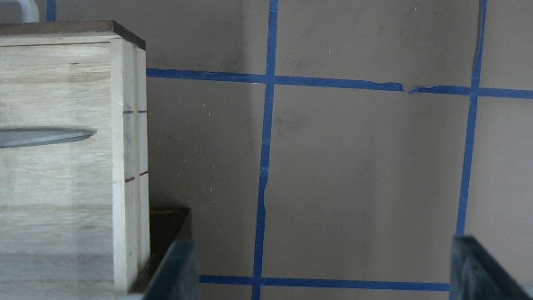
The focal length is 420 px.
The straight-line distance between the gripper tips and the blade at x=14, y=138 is 0.31 meters.
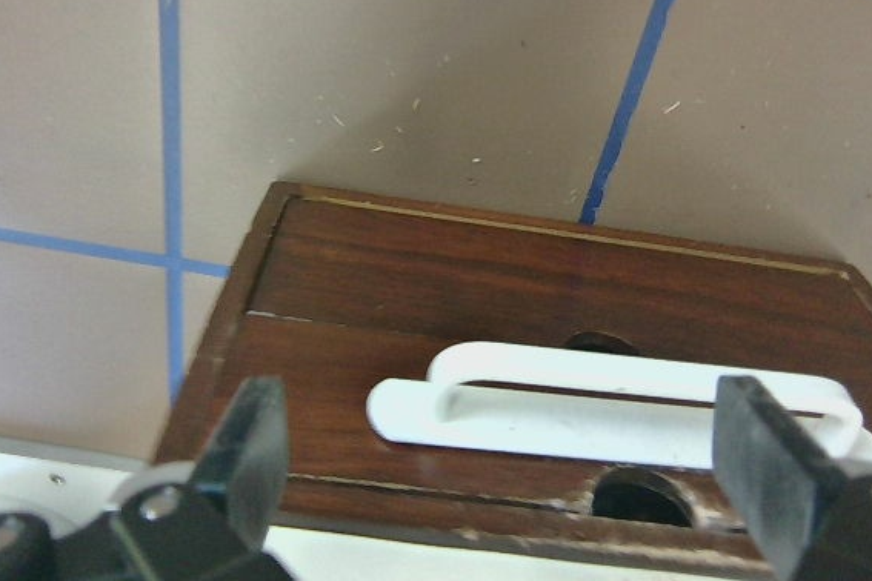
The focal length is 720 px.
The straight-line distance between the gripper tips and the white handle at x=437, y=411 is 0.11 meters.
